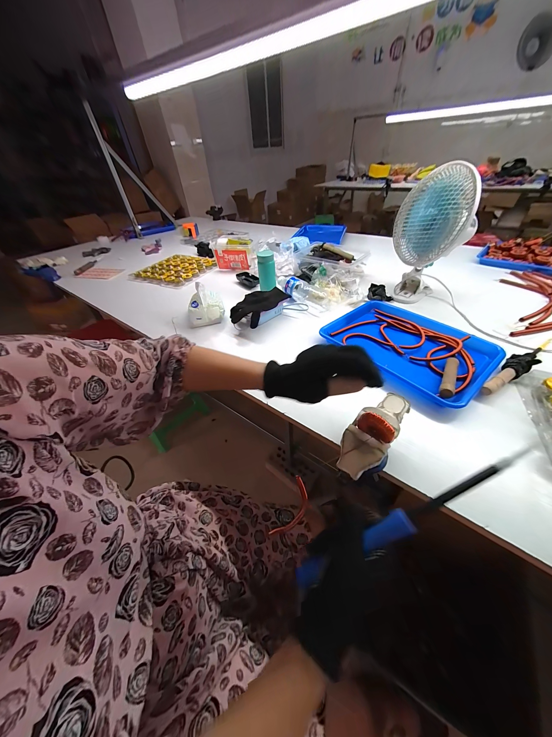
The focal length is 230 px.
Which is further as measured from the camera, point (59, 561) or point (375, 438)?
point (375, 438)

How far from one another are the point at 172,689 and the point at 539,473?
1.858ft

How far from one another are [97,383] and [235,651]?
1.559 feet

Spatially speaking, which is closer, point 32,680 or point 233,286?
point 32,680

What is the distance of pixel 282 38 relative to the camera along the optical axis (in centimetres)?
61.9

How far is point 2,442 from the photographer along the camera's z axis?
0.533ft

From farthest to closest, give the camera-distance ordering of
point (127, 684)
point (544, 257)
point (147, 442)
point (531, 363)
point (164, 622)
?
1. point (147, 442)
2. point (544, 257)
3. point (531, 363)
4. point (164, 622)
5. point (127, 684)

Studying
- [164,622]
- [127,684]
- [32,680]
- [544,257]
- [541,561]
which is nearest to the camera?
[32,680]

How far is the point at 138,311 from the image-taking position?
1062 millimetres

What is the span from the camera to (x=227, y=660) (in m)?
0.359

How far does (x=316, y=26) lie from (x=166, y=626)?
4.075ft

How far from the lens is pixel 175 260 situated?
1053 mm

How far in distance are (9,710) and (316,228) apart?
1670mm

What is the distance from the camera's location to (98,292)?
3.396 ft

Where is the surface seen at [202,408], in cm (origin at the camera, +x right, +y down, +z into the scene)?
(-39.6, 21.6, 124.8)

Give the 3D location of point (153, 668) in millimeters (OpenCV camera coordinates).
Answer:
(-141, 345, 267)

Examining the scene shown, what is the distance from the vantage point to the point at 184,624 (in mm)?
313

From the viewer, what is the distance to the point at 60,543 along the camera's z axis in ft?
0.613

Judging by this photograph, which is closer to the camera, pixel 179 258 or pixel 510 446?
pixel 510 446

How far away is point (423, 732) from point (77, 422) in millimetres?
1046

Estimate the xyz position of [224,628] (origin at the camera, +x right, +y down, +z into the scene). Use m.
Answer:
(-0.087, 0.443, 0.396)

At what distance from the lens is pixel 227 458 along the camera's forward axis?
4.011 feet

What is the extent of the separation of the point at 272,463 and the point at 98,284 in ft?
3.654
